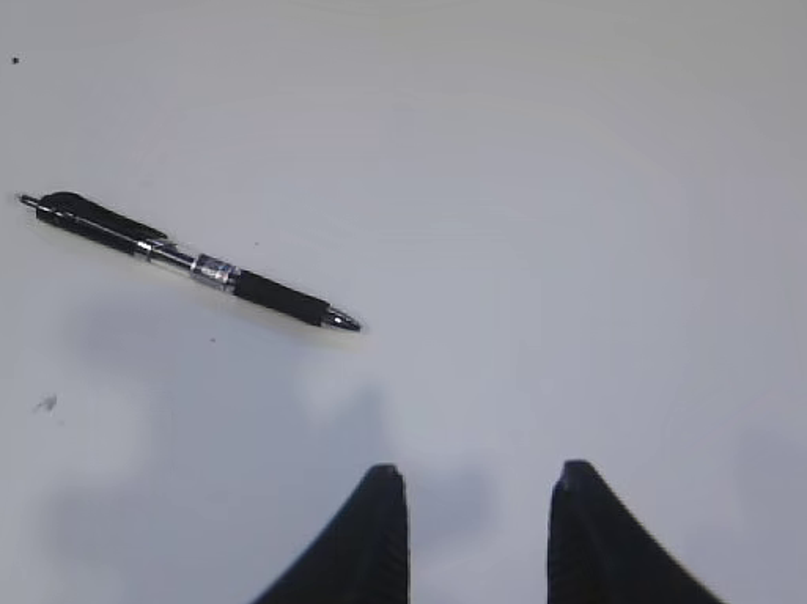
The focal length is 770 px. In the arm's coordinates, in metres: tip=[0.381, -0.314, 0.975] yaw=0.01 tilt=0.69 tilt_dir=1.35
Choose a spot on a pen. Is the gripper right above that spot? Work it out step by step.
Pen: at (65, 211)
Where the gripper would land: (375, 507)
Gap right in the picture ~ -0.127 m
Gap up in the picture ~ 0.119 m
Picture right, in the arm's axes = (cos(yaw), sin(yaw)) = (cos(0.01), sin(0.01)) = (1.000, 0.010)
Picture up, in the arm's axes = (-sin(yaw), cos(yaw)) = (-0.010, 1.000)
Move = gap right * picture right + gap up * picture up = -0.127 * (1.000, 0.010) + 0.119 * (-0.010, 1.000) = (-0.128, 0.118) m
Goal = tip + move = (0.381, -0.314) + (-0.128, 0.118) = (0.253, -0.196) m
Length of the move = sqrt((-0.128)**2 + 0.118**2) = 0.174 m
Lined up (within 0.02 m)? 0.174 >= 0.02, so no
